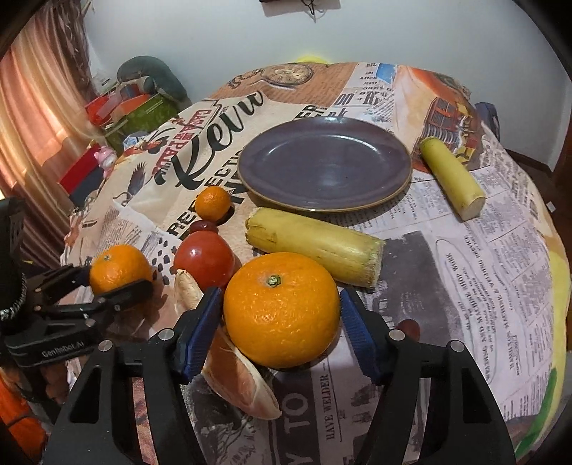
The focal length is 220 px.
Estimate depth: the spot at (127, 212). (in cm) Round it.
24 cm
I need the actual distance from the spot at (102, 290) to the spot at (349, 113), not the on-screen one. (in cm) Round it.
40 cm
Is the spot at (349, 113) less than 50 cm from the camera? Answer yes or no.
yes
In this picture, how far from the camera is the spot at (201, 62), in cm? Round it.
104 cm
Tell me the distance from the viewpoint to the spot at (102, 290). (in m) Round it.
0.13 m
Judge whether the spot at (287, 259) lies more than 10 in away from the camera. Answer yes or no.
no
